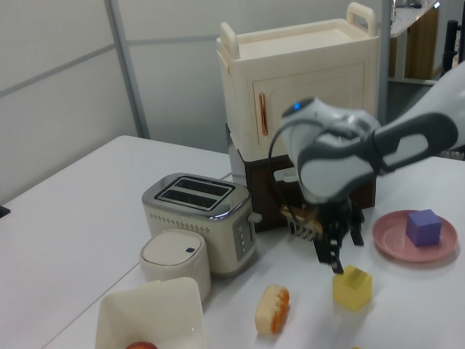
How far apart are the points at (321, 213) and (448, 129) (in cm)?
34.3
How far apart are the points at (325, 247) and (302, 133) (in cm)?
22.9
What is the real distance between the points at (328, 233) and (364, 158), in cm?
27.3
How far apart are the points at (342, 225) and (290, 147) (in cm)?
20.7
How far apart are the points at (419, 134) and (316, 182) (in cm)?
17.6
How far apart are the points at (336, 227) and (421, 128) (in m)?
0.350
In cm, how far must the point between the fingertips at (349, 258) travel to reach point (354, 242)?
4.4
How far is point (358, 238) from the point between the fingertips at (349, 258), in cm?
4.8
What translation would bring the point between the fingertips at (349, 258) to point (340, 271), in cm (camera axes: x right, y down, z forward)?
-2.5, 2.0, -4.0
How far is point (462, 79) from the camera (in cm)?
65.2
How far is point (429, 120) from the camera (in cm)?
66.1
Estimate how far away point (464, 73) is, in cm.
65.4
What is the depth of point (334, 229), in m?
0.969
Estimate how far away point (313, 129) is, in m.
0.860
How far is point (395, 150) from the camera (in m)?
0.697
